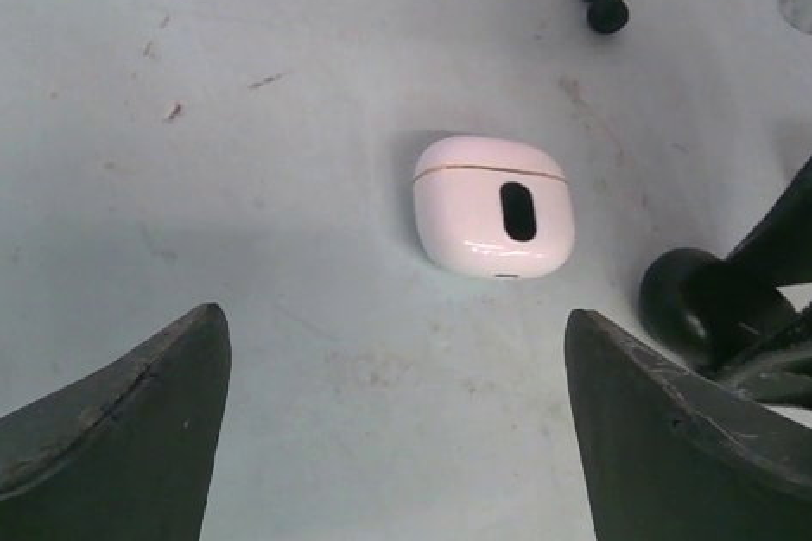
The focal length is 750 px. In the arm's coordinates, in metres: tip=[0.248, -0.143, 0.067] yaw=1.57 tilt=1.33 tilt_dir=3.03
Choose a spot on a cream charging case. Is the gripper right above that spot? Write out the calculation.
Cream charging case: at (493, 203)
Where the gripper would land: (299, 392)
Offset right in the picture ≈ 0.050 m
Offset up in the picture ≈ 0.056 m
Picture right, in the arm's axes = (cos(yaw), sin(yaw)) = (cos(1.57), sin(1.57)) = (0.001, 1.000)
Picture up, in the arm's axes = (-sin(yaw), cos(yaw)) = (-1.000, 0.001)
Move = offset right × picture right + offset up × picture up = 0.050 × (0.001, 1.000) + 0.056 × (-1.000, 0.001) = (-0.056, 0.050) m
Target = tip + move = (0.248, -0.143) + (-0.056, 0.050) = (0.192, -0.093) m
Distance to move = √((-0.056)² + 0.050²) = 0.075 m
Lined up (within 0.02 m)? 0.075 ≥ 0.02, so no
